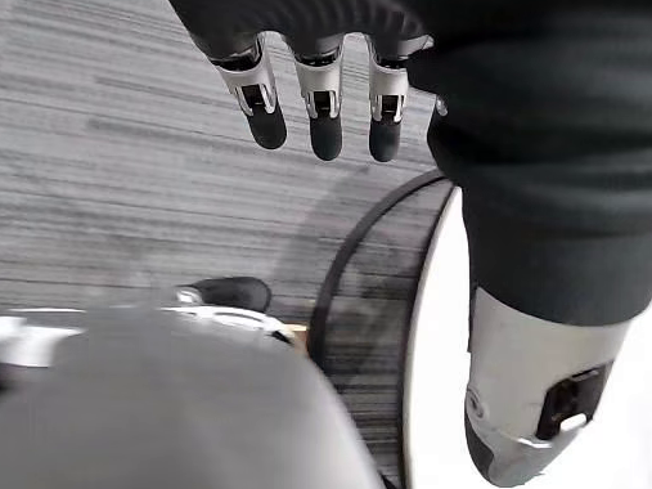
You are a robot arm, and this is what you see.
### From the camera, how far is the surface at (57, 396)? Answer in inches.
5.2 inches or so.

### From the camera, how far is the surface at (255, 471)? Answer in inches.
4.1 inches or so.

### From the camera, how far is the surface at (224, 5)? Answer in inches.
3.5 inches or so.

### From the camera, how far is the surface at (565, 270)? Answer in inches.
2.4 inches or so.

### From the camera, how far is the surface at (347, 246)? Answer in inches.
25.1 inches or so.

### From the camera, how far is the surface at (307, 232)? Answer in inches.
24.9 inches or so.

